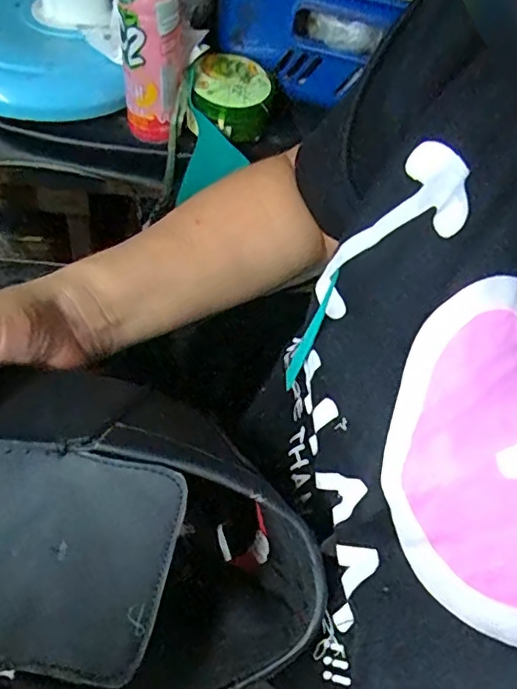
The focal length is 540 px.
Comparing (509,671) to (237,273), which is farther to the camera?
(237,273)

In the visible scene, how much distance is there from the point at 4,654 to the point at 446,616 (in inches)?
6.63

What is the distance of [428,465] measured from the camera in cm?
21.5

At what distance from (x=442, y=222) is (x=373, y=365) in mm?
66

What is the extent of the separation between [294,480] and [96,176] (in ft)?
1.541

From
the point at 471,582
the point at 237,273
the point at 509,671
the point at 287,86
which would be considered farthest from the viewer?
the point at 287,86

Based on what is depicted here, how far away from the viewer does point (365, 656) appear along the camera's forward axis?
0.230m

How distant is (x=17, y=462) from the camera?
0.222 meters

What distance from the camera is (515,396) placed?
0.178 meters

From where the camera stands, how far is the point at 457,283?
0.657 ft

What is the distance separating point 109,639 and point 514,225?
22.3 cm

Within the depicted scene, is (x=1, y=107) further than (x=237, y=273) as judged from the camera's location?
Yes

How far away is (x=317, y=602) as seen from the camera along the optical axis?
25.3 centimetres

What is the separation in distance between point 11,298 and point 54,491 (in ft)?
0.336

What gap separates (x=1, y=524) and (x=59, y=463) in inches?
1.26

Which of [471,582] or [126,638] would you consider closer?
[471,582]

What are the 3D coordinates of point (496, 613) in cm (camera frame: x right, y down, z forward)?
(7.4, 8.4, 16.9)

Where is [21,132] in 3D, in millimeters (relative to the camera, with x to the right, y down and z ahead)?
(-262, -234, 597)

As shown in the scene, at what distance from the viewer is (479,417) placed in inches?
7.61

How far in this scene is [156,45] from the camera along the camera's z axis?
1.718ft

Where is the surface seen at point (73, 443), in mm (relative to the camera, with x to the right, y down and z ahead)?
(-78, 42, 226)

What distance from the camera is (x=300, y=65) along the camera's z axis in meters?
0.630

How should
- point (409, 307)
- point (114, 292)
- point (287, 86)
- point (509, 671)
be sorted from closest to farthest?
point (509, 671) < point (409, 307) < point (114, 292) < point (287, 86)
